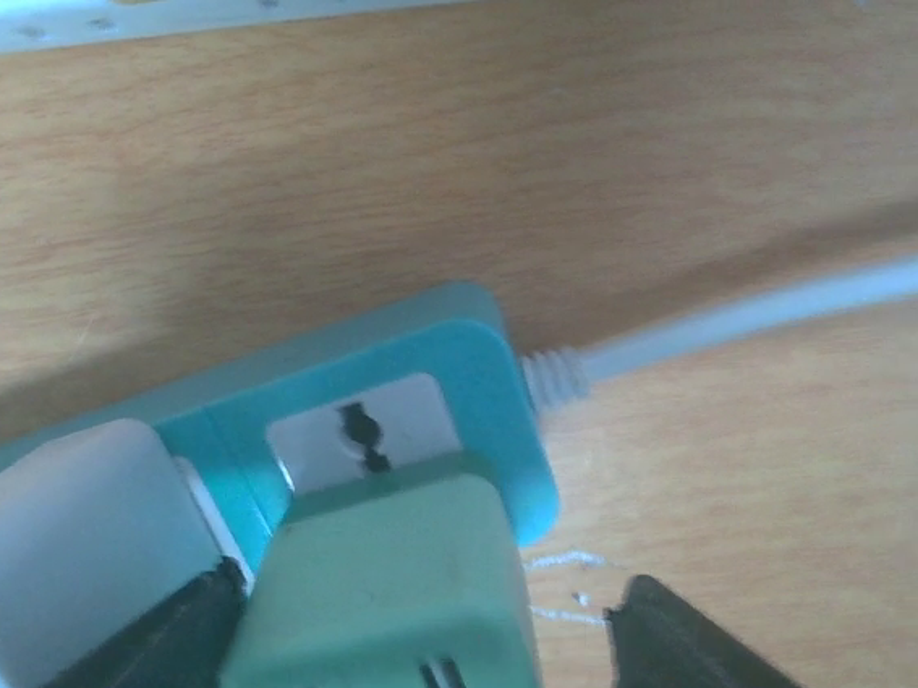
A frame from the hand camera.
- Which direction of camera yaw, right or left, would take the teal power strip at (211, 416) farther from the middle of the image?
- right
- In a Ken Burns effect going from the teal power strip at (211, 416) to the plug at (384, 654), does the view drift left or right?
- right
